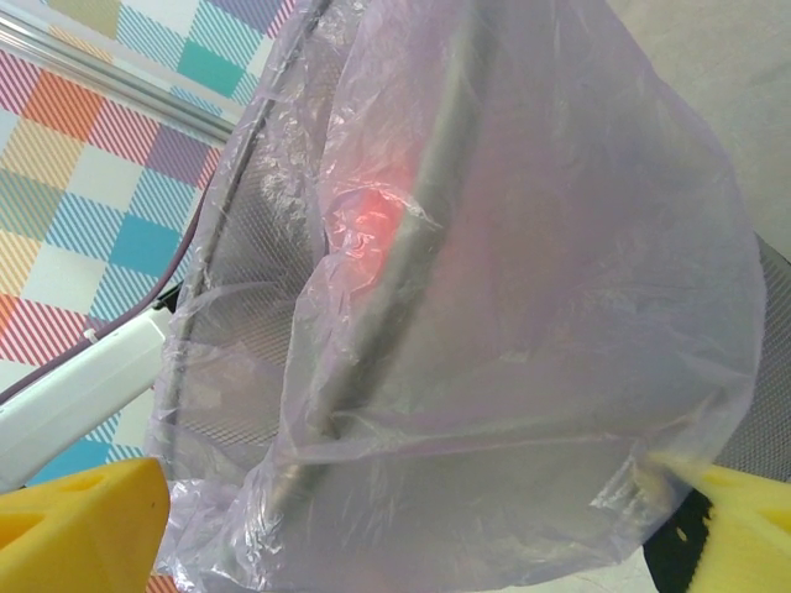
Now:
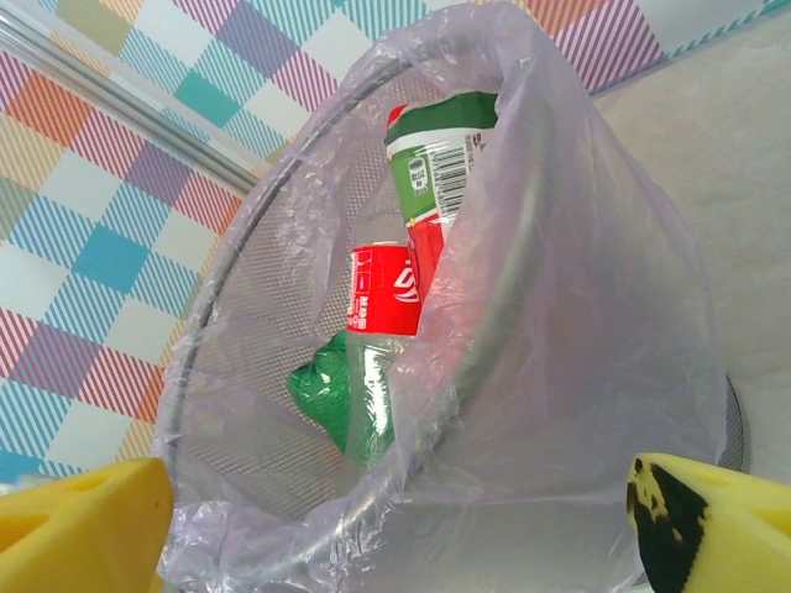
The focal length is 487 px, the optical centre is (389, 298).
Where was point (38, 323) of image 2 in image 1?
[86, 316]
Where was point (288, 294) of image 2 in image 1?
[284, 251]
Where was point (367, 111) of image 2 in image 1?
[330, 29]
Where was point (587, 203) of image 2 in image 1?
[546, 44]
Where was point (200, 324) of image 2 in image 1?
[194, 293]
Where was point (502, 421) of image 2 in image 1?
[435, 355]
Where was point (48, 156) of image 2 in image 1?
[69, 153]
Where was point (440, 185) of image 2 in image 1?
hidden
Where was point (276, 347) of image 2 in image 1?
[278, 309]
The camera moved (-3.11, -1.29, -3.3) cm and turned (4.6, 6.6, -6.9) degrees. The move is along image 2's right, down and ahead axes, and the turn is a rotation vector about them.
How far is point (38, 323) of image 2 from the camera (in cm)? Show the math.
Same point in image 1: (86, 316)
Lens distortion: small
With the camera's turn undone = (86, 316) rotated by (-4.6, -6.6, 6.9) degrees = (-2, 315)
Shift in x = -2 - 38 = -40 px
Pixels from centre = -2 - 389 = -391 px
Depth = (focal length * move right - pixels from centre * move ahead) / shift = (487 * (-3.11) - (-391) * (-3.3)) / (-40) = (-1514.57 - 1290.3) / (-40) = -2804.87 / (-40) = 70.1 cm
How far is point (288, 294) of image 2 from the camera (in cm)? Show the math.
Same point in image 1: (284, 251)
Lens distortion: small
With the camera's turn undone = (284, 251) rotated by (-4.6, -6.6, 6.9) degrees = (229, 273)
Shift in x = 229 - 288 = -59 px
Pixels from centre = 229 - 389 = -160 px
Depth = (focal length * move right - pixels from centre * move ahead) / shift = (487 * (-3.11) - (-160) * (-3.3)) / (-59) = (-1514.57 - 528) / (-59) = -2042.57 / (-59) = 34.6 cm
